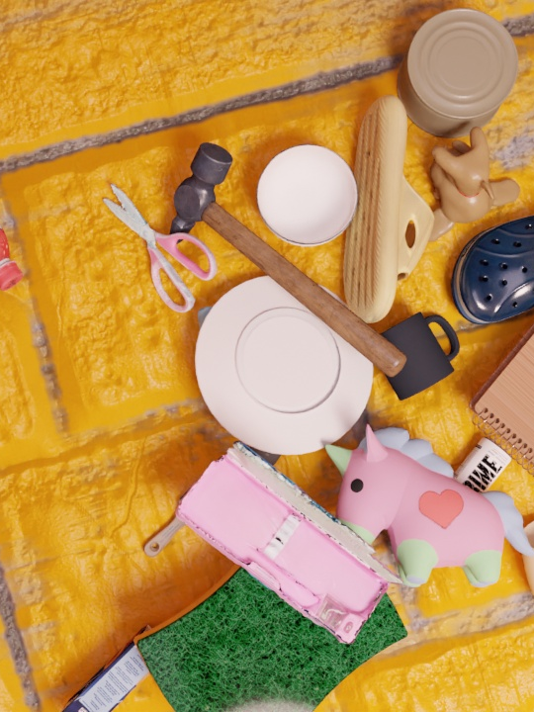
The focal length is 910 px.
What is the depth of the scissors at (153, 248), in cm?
104.9
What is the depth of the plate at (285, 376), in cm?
102.3
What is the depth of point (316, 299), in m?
0.970
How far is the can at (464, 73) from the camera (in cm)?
103.7
